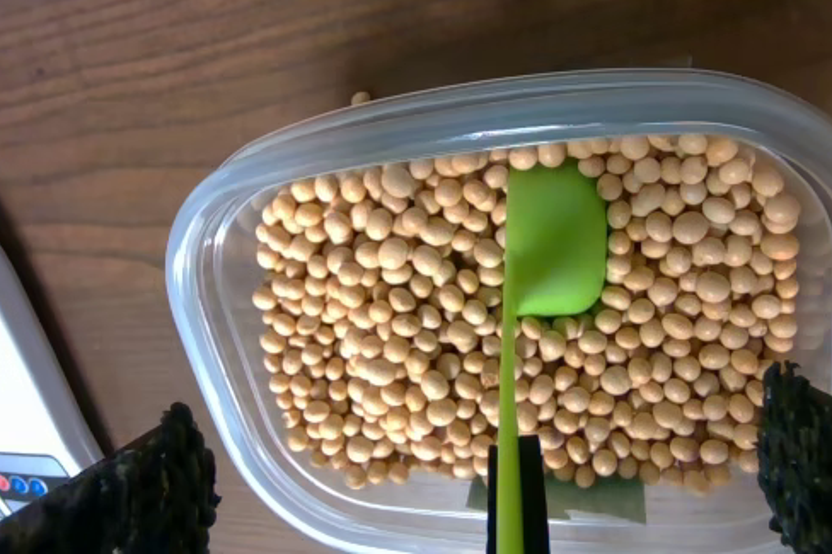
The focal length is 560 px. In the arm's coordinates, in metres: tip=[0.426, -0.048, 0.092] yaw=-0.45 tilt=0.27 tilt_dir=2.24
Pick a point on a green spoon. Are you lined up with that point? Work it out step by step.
Green spoon: pixel (554, 280)
Spot straight below the gripper: (512, 321)
Error right in the image: about 0.010 m
Error up in the image: about 0.013 m
Image right, in the arm's axes = (cos(yaw), sin(yaw)) = (cos(-0.45), sin(-0.45)) = (0.900, -0.435)
Image up, in the arm's axes = (-sin(yaw), cos(yaw)) = (0.435, 0.900)
Move = error right * image right + error up * image up = 0.010 * (0.900, -0.435) + 0.013 * (0.435, 0.900) = (0.015, 0.007) m
Goal = tip + move = (0.426, -0.048) + (0.015, 0.007) = (0.441, -0.041) m
Distance to move = sqrt(0.015^2 + 0.007^2) = 0.017 m
Lined up (within 0.02 m)? 0.017 < 0.02, so yes
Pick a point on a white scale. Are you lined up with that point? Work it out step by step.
White scale: pixel (9, 440)
Spot straight below the gripper: (512, 321)
Error right in the image: about -0.253 m
Error up in the image: about -0.115 m
Image right, in the arm's axes = (cos(yaw), sin(yaw)) = (cos(-0.45), sin(-0.45)) = (0.900, -0.435)
Image up, in the arm's axes = (-sin(yaw), cos(yaw)) = (0.435, 0.900)
Move = error right * image right + error up * image up = -0.253 * (0.900, -0.435) + (-0.115) * (0.435, 0.900) = (-0.278, 0.007) m
Goal = tip + move = (0.426, -0.048) + (-0.278, 0.007) = (0.148, -0.041) m
Distance to move = sqrt((-0.278)^2 + 0.007^2) = 0.278 m
Lined up (within 0.02 m)? 0.278 >= 0.02, so no
